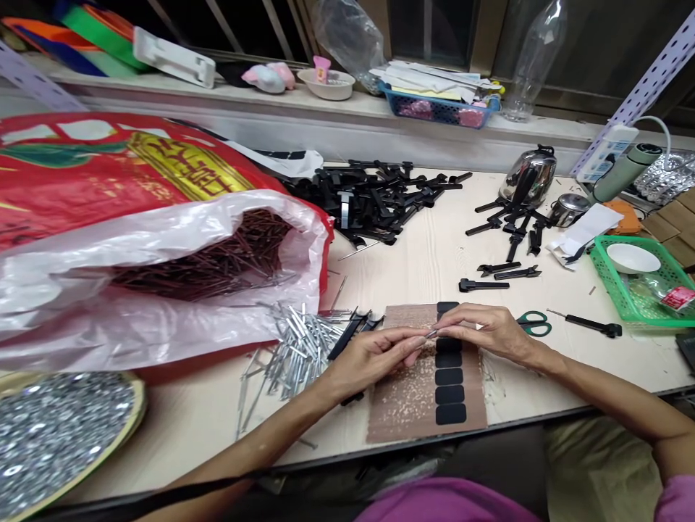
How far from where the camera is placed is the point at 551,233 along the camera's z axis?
17.99 inches

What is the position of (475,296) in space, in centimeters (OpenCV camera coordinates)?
(21.6, 9.0, 39.1)

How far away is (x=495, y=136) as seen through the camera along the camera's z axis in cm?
57.7

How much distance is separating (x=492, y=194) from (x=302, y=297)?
56.5cm

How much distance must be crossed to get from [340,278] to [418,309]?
0.552 feet

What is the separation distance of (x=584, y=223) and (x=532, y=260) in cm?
20.0

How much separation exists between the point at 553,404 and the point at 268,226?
62.3 cm

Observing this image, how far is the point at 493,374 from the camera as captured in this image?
0.992 feet

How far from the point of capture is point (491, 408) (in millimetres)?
279

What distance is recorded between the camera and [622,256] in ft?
1.005

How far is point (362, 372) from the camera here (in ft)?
0.826

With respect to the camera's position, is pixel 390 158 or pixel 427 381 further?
pixel 390 158

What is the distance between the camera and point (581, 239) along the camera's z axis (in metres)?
0.390

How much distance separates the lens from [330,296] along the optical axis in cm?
47.2

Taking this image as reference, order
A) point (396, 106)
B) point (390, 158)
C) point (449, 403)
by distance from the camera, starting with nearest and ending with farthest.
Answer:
point (449, 403) → point (396, 106) → point (390, 158)

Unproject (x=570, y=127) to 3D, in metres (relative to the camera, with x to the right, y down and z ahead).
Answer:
(0.601, -0.543, 0.493)

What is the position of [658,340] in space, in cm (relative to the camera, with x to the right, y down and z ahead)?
(53.9, 20.5, 23.0)

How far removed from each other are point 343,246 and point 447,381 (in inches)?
15.03

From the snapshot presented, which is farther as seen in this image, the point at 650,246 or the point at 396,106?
the point at 396,106

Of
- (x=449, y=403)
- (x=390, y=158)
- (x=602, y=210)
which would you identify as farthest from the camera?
(x=390, y=158)

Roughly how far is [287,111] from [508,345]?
804mm

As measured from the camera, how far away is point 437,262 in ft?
1.523

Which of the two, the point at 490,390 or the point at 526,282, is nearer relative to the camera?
the point at 490,390
